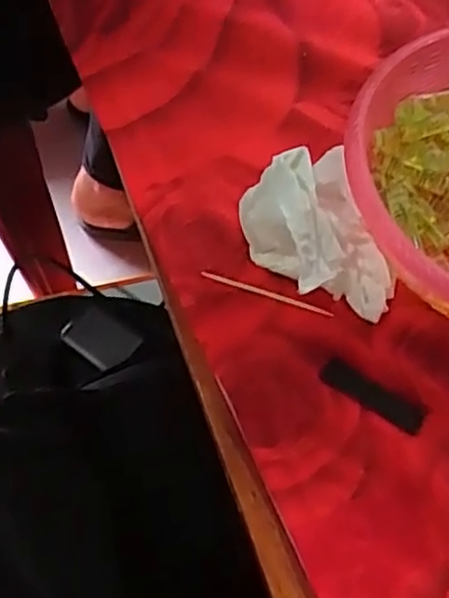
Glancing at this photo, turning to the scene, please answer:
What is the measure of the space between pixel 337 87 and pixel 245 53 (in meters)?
0.056

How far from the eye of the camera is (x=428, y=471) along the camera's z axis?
0.962 feet

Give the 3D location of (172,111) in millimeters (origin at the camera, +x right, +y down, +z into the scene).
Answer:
(-28, -102, 373)

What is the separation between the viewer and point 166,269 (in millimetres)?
329

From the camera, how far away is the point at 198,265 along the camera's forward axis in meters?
0.329

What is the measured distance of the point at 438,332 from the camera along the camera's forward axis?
0.318 meters

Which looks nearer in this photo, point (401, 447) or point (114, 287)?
point (401, 447)

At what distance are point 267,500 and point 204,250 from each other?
118 millimetres

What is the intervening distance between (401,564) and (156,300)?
0.485 m

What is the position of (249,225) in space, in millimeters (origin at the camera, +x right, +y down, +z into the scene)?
(11, -33, 318)

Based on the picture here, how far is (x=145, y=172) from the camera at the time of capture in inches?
14.06

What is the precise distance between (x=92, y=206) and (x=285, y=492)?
0.640 meters

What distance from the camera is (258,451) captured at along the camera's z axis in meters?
0.293

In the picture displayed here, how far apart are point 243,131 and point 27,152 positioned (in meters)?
0.340

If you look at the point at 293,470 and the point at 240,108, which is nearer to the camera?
the point at 293,470

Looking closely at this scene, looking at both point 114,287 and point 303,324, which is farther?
point 114,287

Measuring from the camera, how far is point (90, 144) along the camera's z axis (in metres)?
0.851

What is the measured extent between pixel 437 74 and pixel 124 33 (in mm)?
180

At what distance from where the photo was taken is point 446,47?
0.347 meters

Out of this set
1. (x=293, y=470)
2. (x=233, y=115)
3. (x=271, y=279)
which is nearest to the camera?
(x=293, y=470)

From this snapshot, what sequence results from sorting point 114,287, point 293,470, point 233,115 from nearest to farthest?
point 293,470 < point 233,115 < point 114,287

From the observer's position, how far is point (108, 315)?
2.272 feet

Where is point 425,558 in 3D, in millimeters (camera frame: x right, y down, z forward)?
(78, 101, 277)
